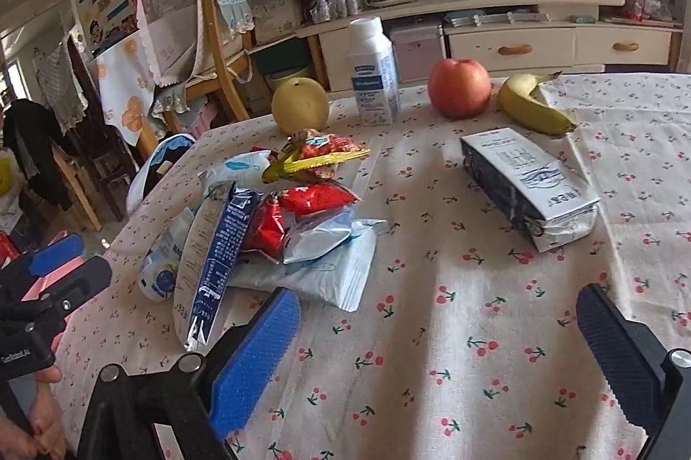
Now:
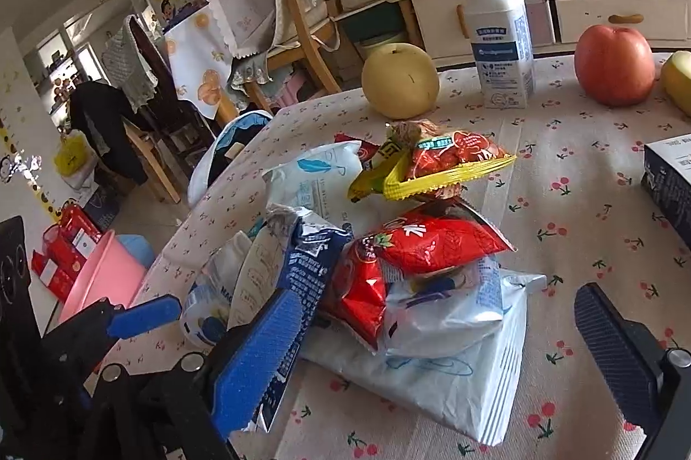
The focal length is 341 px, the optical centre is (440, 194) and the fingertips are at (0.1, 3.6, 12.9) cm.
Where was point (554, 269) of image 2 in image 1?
[394, 219]
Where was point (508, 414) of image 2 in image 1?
[360, 295]
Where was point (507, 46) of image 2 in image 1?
[375, 78]
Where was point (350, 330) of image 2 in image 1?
[262, 254]
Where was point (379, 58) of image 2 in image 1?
[285, 89]
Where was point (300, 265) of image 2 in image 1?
[232, 214]
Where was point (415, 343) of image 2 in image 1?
[299, 248]
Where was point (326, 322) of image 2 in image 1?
[246, 260]
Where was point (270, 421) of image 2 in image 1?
[207, 335]
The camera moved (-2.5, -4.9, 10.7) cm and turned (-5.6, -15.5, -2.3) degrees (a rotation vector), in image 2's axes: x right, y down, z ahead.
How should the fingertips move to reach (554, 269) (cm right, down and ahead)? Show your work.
In image 1: (394, 219)
Lens distortion: small
Without the rotation = (394, 219) rotated by (5.6, 15.5, 2.3) degrees = (487, 185)
Disparity in y = 185 - 269 = -84 px
Pixels from centre = 185 - 194 = -9 px
Depth = (focal length × move down - pixels from centre × move ahead) / disparity = (341 × (-4.9) - (-9) × 10.7) / (-84) = (-1670.9 - (-96.3)) / (-84) = -1574.6 / (-84) = 18.7 cm
Right of the camera ≈ 6.6 cm
Down from the camera ≈ 4.4 cm
From the fingertips = (right, down, depth) - fingertips = (6.6, 4.4, 18.7) - (0.1, 3.6, 12.9) = (6.5, 0.8, 5.8) cm
Between the fingers? no
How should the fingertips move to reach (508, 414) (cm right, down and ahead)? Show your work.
In image 1: (360, 295)
Lens distortion: too large to triangulate
Depth ≈ 12.1 cm
Right of the camera ≈ 2.9 cm
Down from the camera ≈ 9.4 cm
From the fingertips = (right, down, depth) - fingertips = (2.9, 9.4, 12.1) - (0.1, 3.6, 12.9) = (2.8, 5.8, -0.8) cm
Between the fingers? no
